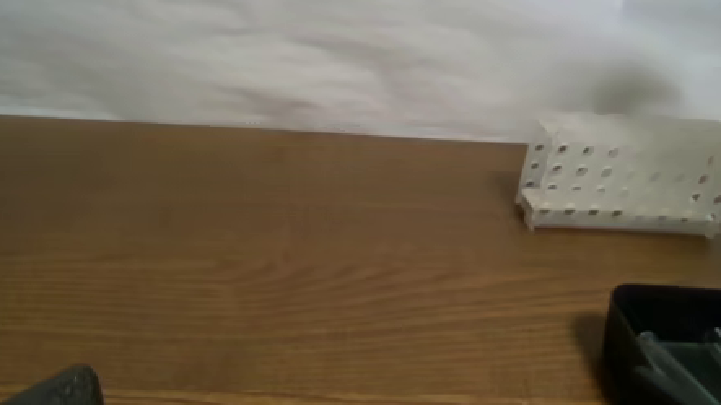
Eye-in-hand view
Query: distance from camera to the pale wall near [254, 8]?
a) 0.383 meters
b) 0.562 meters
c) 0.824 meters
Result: b)
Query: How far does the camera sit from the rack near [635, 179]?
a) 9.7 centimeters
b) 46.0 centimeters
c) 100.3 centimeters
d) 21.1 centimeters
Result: b)
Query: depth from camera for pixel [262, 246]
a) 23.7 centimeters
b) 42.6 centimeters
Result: b)
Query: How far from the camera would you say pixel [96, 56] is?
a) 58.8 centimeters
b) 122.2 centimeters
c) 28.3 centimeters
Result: a)
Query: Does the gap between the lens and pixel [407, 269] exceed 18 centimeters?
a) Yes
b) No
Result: a)
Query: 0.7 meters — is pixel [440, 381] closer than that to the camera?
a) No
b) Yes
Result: b)
